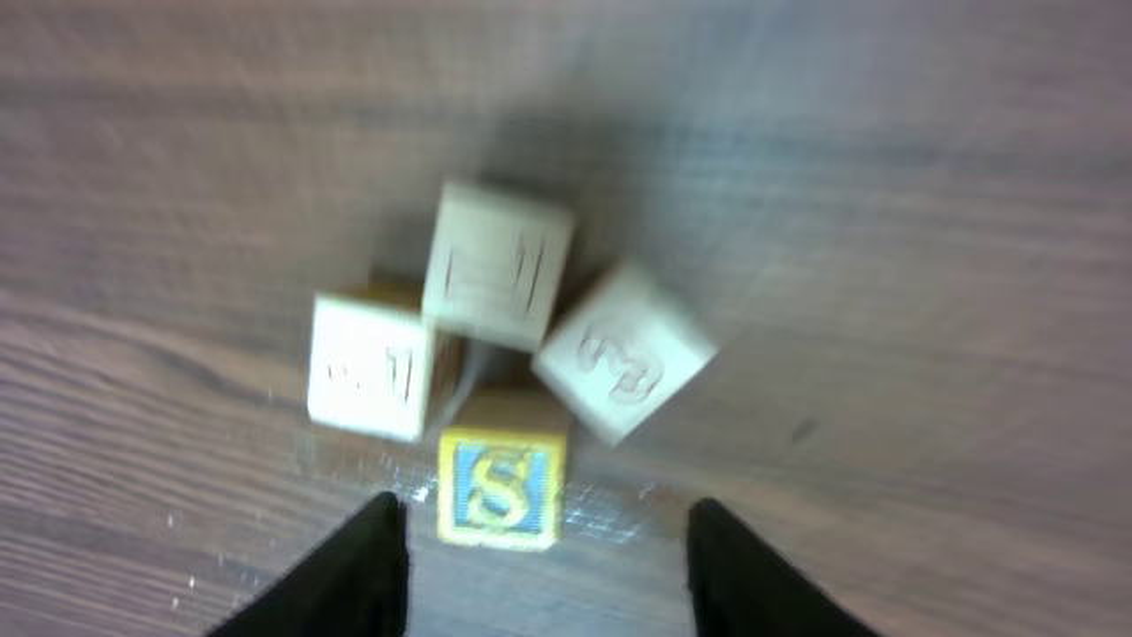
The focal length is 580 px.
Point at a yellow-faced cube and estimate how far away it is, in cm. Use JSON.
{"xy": [504, 439], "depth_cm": 13.7}
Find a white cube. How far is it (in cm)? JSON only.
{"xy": [627, 347], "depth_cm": 13.0}
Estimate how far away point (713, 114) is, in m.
0.147
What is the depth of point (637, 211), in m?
0.154
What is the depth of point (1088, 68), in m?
0.139
